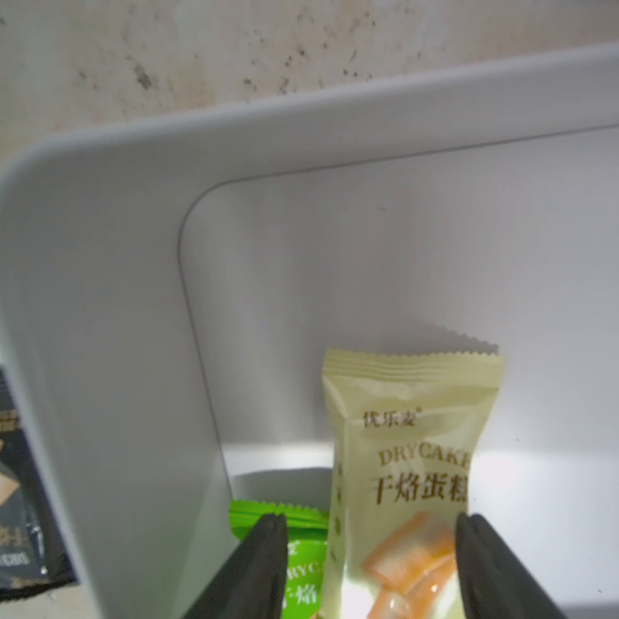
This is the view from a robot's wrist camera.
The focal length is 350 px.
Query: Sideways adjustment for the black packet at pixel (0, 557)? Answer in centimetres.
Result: Left: 12.6 cm.
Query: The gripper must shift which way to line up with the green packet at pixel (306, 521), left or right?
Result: Left.
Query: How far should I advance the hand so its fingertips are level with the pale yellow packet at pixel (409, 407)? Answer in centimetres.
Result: Approx. 1.5 cm.
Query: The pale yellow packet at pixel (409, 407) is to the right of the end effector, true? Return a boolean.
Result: True
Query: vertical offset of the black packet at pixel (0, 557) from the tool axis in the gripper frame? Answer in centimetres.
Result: Down: 3.8 cm.
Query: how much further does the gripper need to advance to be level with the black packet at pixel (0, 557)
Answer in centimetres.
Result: Approx. 1.1 cm.
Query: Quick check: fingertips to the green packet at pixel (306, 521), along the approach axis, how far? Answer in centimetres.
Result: Approx. 1.0 cm.
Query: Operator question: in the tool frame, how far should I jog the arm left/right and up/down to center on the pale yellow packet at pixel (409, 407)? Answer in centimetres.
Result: Right: 1.5 cm, up: 2.2 cm.
